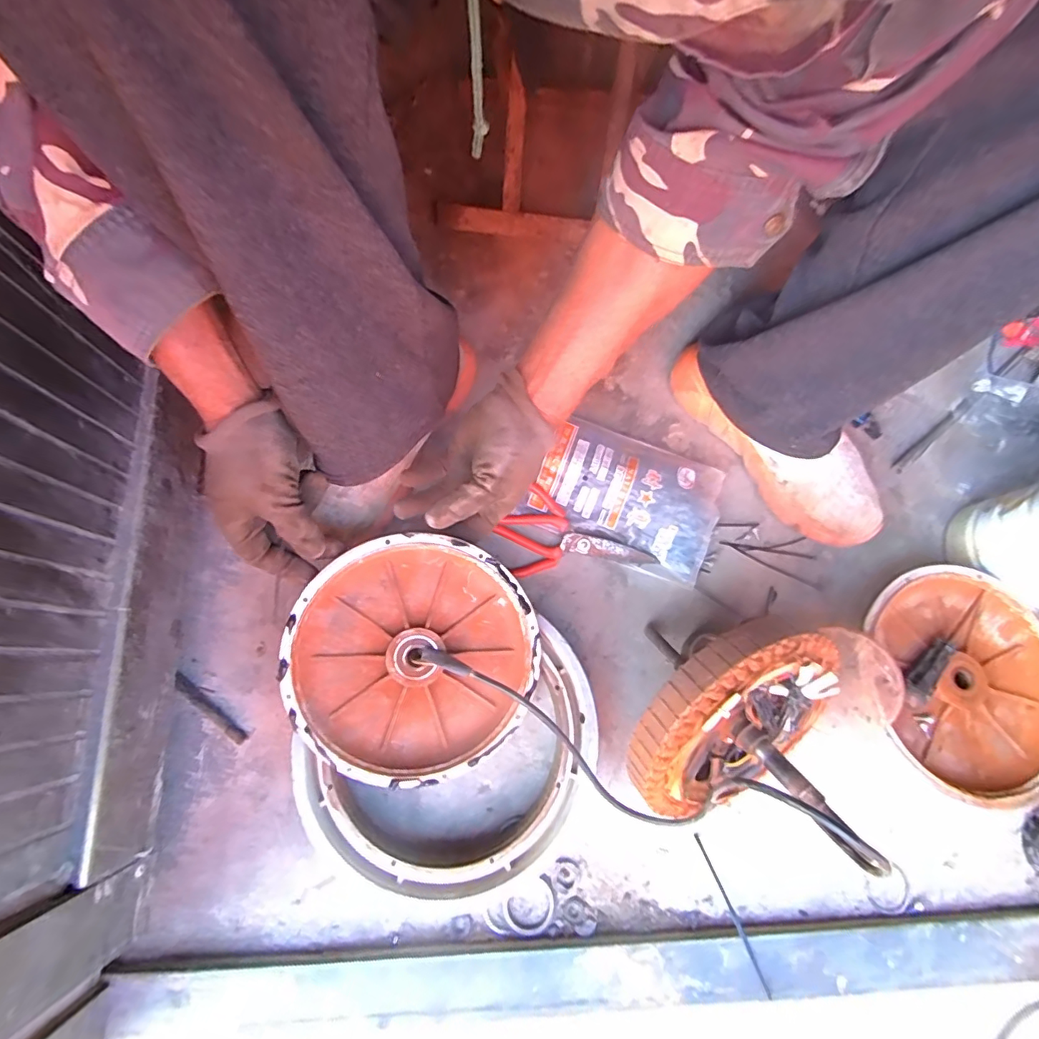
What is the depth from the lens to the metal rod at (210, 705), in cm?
46.9
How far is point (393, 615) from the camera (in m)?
0.430
